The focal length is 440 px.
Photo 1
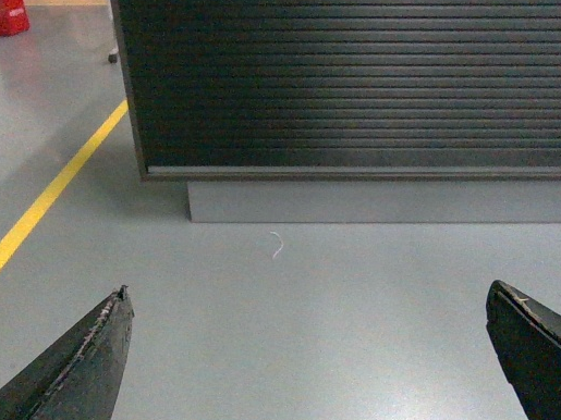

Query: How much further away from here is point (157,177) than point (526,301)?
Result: approximately 0.920 metres
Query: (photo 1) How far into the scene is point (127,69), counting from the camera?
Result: approximately 0.888 metres
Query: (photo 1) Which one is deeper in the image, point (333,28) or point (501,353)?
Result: point (333,28)
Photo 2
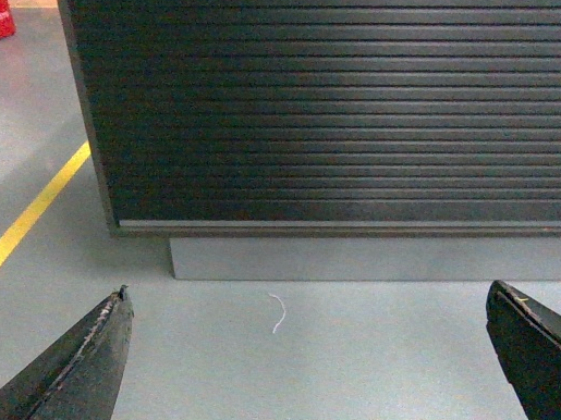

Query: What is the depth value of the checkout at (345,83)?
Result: approximately 0.667 metres
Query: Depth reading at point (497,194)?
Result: approximately 0.766 metres
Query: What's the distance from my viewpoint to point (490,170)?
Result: approximately 0.743 metres
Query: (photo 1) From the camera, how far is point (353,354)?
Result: approximately 0.792 metres
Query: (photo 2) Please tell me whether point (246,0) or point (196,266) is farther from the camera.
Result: point (196,266)
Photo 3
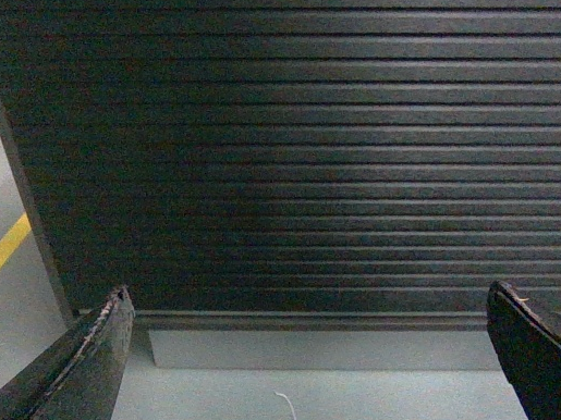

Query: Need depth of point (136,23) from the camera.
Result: approximately 0.408 metres
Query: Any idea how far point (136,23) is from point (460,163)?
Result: approximately 0.362 metres
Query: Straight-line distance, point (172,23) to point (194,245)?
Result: approximately 0.255 metres
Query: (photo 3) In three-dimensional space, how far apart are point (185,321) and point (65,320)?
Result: approximately 0.166 metres
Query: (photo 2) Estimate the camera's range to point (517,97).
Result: approximately 0.679 metres
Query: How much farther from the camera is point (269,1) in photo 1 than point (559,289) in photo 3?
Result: 0.254 metres
